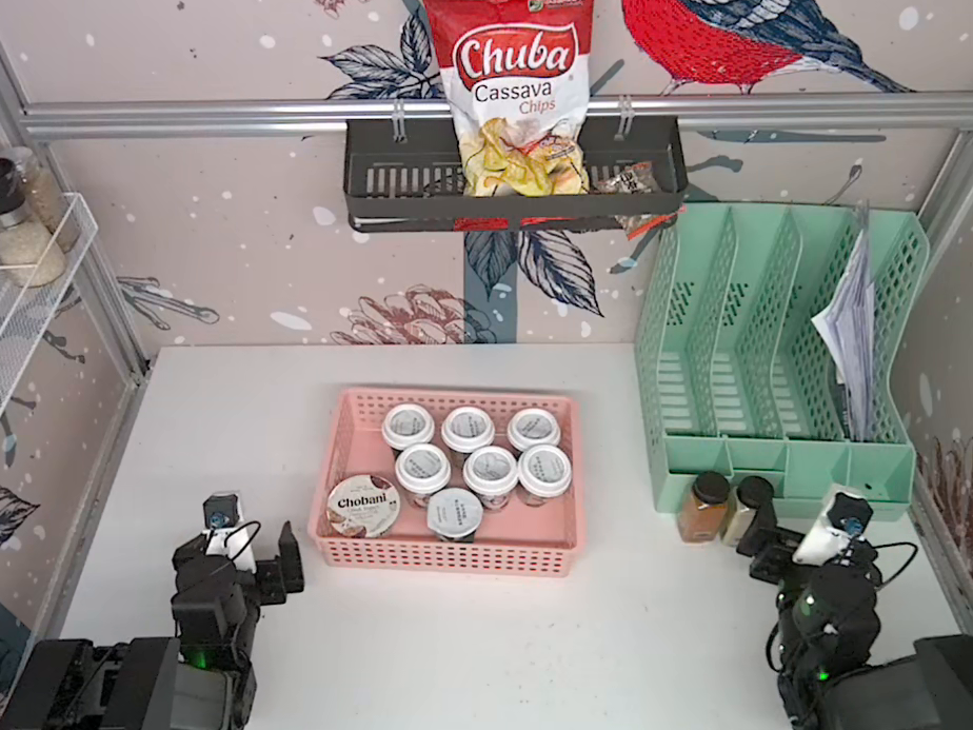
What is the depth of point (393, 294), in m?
1.21
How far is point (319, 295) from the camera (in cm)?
120.3
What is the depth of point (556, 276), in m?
1.19
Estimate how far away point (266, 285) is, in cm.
119.3
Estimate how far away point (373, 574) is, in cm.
97.7
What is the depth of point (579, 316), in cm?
124.4
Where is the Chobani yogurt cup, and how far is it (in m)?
(363, 506), 0.994 m
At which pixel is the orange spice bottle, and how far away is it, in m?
(695, 524), 0.977 m
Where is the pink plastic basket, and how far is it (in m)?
(420, 479), 0.993 m
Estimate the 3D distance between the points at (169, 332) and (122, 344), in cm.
7.3
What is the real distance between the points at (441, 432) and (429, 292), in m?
0.27
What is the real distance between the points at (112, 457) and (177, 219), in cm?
38.2
